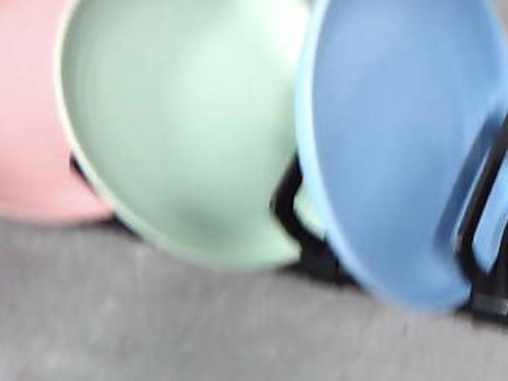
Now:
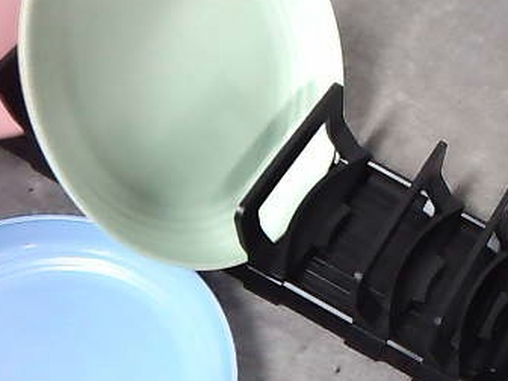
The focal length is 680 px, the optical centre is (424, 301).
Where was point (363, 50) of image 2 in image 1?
hidden
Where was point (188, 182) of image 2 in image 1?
[239, 199]
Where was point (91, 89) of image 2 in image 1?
[138, 137]
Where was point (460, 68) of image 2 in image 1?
hidden
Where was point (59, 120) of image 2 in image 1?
[113, 161]
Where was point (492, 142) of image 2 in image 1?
out of view
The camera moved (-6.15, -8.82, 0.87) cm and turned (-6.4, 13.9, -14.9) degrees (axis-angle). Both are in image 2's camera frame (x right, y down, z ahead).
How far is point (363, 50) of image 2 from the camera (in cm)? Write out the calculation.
In image 1: hidden, so can't triangulate
Depth by eye ≈ 51.0 cm
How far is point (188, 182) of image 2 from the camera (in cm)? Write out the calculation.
In image 1: (239, 199)
Lens distortion: small
Corrected for the turn = (239, 199) rotated by (6.4, -13.9, 14.9) degrees = (88, 32)
Shift in y = 32 - 182 = -150 px
Pixels from centre = 32 - 301 = -269 px
Depth = (focal length · move down - pixels from centre · move ahead) / shift = (680 · (-8.82) - (-269) · 0.87) / (-150) = (-5997.6 - (-234.03)) / (-150) = -5763.57 / (-150) = 38.4 cm
